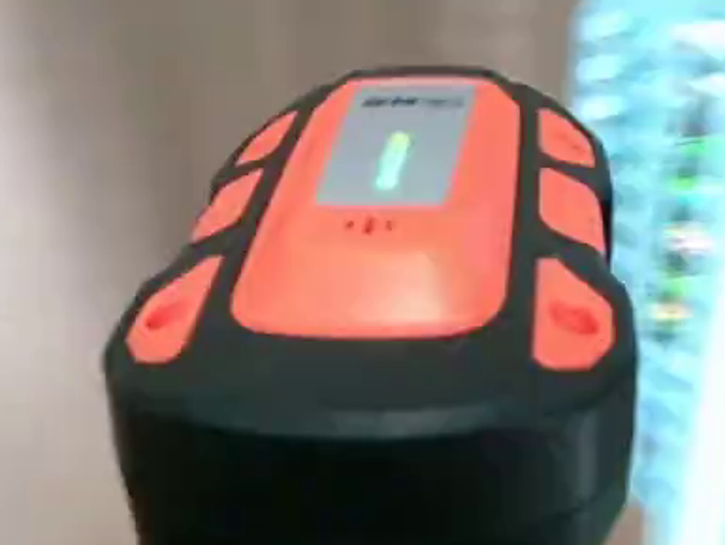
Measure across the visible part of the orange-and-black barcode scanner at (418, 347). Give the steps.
Real span ≈ 5.7 cm
Endpoints: (108, 347), (633, 347)
Apparent span = 633 - 108 = 525 px
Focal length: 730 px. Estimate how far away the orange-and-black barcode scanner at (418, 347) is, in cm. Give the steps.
Distance from the camera = focal length * real span / apparent span = 730 * 5.7 / 525 = 7.9 cm
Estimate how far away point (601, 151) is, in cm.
11.9
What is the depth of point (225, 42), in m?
0.320
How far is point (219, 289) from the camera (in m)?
0.084
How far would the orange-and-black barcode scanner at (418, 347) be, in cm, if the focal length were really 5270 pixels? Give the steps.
Distance from the camera = focal length * real span / apparent span = 5270 * 5.7 / 525 = 57.2 cm
